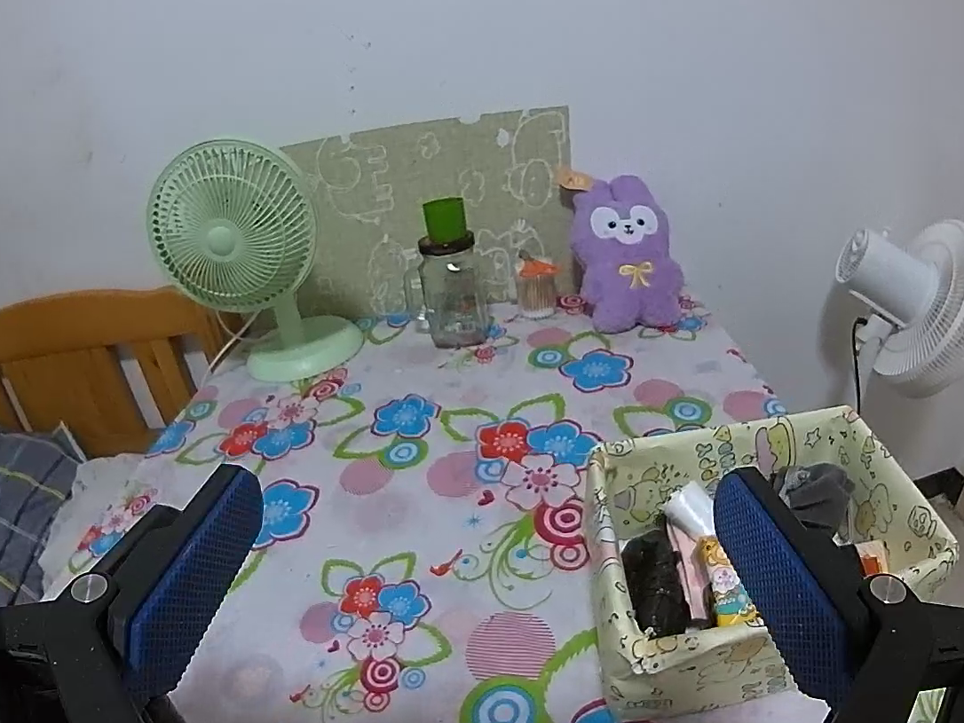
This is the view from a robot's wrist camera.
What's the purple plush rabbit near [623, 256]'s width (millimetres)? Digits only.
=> 133
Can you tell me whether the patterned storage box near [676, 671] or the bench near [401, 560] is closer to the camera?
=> patterned storage box
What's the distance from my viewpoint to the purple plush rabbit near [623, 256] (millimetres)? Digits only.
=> 684
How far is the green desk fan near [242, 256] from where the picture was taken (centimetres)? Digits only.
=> 58
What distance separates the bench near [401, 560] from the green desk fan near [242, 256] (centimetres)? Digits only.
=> 38
